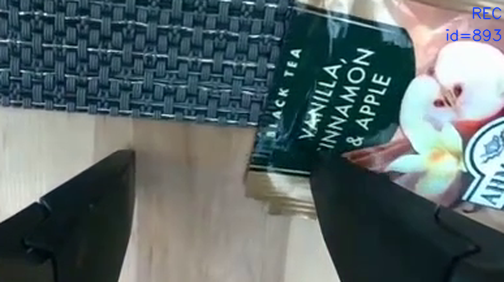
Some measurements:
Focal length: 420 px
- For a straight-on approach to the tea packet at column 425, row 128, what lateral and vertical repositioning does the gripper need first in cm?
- 4.4 centimetres to the right, 1.5 centimetres up
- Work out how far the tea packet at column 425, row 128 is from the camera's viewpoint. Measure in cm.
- about 9.9 centimetres
